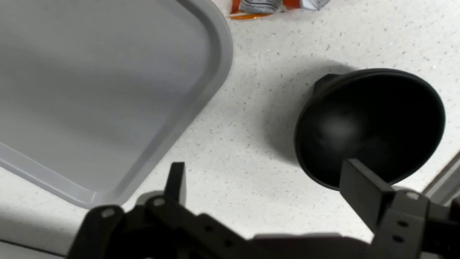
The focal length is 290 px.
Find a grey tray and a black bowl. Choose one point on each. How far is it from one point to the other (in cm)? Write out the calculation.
Grey tray: at (89, 76), depth ≈ 30.3 cm
Black bowl: at (373, 118), depth ≈ 29.1 cm
Gap across the image ≈ 29.4 cm
Depth gap = 30.3 - 29.1 = 1.2 cm
Straight-line distance = √(gap across the image² + depth gap²) = √(29.4² + 1.2²) = 29.4 cm
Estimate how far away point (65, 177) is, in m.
0.378
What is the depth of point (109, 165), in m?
0.362
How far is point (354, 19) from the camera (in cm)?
25.9
